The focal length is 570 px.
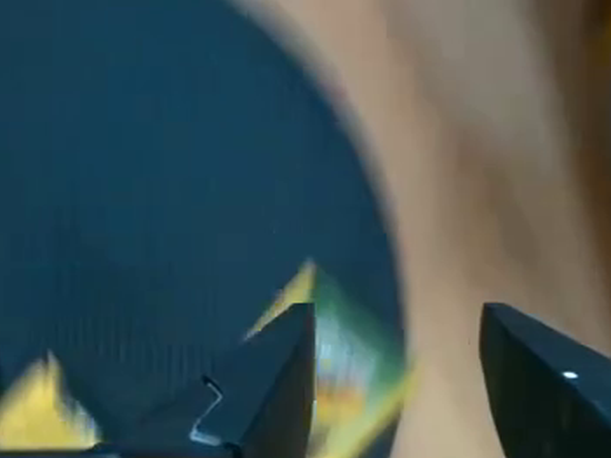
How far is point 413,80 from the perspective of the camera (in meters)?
0.232

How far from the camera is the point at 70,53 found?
268mm

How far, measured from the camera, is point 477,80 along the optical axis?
8.89 inches

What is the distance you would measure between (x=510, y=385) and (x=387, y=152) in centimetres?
15.9

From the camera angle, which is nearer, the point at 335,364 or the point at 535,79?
the point at 535,79

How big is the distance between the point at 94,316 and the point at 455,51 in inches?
7.88

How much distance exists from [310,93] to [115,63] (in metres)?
0.091

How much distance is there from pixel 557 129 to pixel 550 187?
2.3 cm

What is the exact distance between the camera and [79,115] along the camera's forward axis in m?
0.269

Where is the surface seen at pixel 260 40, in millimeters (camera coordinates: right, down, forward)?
(-19, -81, 246)

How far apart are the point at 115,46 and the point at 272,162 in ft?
0.295

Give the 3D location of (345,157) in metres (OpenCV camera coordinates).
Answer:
(0.017, -0.030, 0.239)

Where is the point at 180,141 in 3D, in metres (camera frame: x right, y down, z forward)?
(-0.055, -0.038, 0.257)

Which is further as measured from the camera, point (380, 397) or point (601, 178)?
point (380, 397)

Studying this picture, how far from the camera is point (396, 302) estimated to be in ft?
0.771

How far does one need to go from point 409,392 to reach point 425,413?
0.036 feet

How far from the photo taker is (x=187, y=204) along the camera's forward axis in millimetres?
257

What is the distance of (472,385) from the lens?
23.1 centimetres

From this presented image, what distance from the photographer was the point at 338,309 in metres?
0.241

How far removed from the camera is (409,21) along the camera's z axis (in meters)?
0.231
